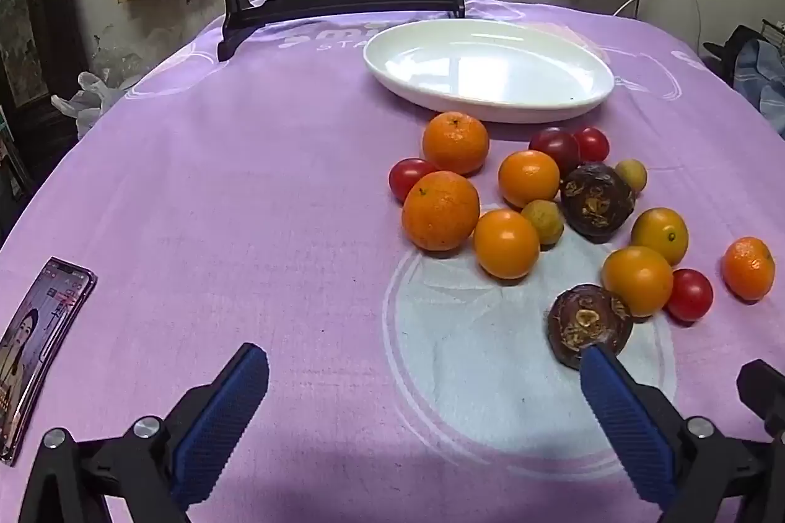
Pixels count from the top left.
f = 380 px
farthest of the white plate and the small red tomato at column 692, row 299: white plate
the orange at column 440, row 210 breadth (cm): 4
